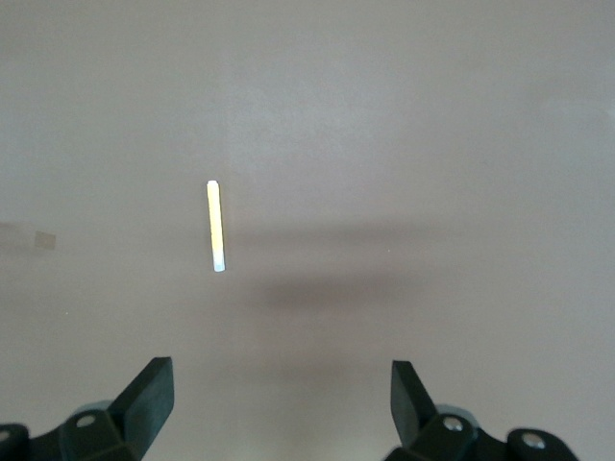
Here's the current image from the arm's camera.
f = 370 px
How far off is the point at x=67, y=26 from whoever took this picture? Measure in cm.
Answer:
The camera is 49.7 cm from the point at x=67, y=26.
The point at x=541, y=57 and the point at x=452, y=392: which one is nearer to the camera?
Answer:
The point at x=541, y=57 sits closer.
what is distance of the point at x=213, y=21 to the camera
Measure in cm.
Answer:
Looks like 49.8 cm.
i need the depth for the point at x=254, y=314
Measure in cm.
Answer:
I'd say 57.0 cm.
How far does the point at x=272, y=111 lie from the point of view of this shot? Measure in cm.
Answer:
I'd estimate 52.0 cm.
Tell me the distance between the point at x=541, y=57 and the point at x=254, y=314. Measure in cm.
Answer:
It comes to 55.2 cm.
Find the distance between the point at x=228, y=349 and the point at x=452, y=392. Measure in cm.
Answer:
36.5 cm or so.
